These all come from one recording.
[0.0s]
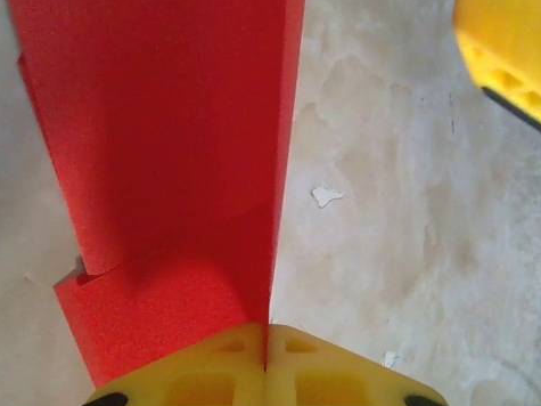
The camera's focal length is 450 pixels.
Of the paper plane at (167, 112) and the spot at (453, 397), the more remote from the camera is the spot at (453, 397).
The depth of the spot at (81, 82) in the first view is 9 centimeters.
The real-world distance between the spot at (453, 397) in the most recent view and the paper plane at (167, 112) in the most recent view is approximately 19 centimeters.
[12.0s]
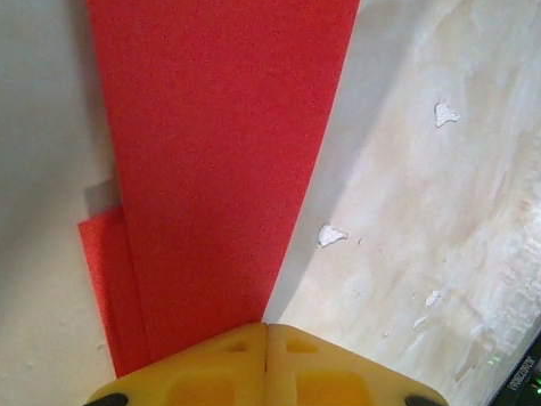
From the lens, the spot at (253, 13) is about 6 centimeters away.
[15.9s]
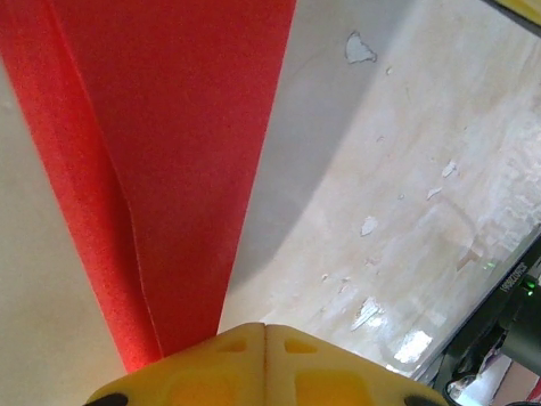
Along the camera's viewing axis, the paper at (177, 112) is 6 centimeters out.
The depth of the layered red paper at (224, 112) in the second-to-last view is 7 centimeters.
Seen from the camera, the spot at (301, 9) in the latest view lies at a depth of 7 centimeters.
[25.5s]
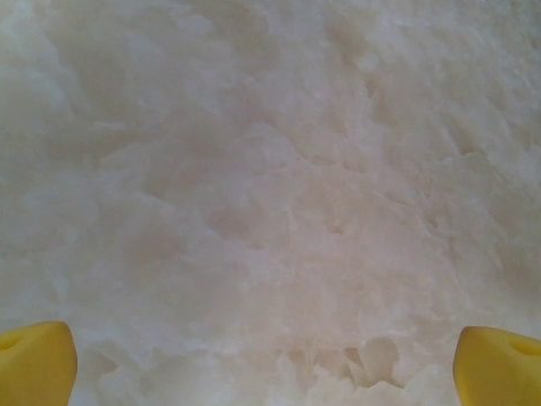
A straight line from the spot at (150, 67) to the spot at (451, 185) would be 23 centimeters long.
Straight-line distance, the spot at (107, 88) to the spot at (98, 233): 7 centimeters.
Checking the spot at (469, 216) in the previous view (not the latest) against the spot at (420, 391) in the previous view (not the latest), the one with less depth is the spot at (420, 391) in the previous view (not the latest).
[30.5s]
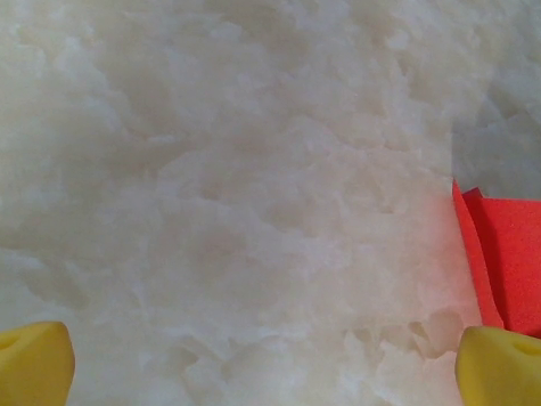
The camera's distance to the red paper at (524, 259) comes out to 26 centimeters.
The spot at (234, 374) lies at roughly 21 centimeters from the camera.
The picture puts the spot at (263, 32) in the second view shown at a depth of 7 centimeters.
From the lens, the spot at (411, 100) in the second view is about 11 centimeters away.
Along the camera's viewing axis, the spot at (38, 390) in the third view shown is 7 centimeters out.
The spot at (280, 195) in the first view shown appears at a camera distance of 13 centimeters.
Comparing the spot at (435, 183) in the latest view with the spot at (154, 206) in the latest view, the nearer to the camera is the spot at (154, 206) in the latest view.
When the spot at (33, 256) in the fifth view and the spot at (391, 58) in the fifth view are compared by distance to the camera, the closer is the spot at (33, 256) in the fifth view.
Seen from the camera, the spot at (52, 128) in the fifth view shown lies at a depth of 21 centimeters.
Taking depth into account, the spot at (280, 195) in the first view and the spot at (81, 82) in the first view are 6 centimeters apart.
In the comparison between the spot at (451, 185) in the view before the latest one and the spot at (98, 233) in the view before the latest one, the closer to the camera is the spot at (98, 233) in the view before the latest one.
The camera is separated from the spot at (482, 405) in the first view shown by 24 centimeters.
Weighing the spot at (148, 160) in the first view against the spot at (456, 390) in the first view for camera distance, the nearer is the spot at (148, 160) in the first view.
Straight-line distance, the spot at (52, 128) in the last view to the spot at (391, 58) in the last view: 23 centimeters.
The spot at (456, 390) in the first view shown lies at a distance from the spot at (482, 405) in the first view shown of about 4 centimeters.
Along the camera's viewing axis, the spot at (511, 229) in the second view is 22 centimeters out.
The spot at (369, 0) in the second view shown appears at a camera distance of 9 centimeters.
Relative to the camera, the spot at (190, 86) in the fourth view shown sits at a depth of 24 centimeters.
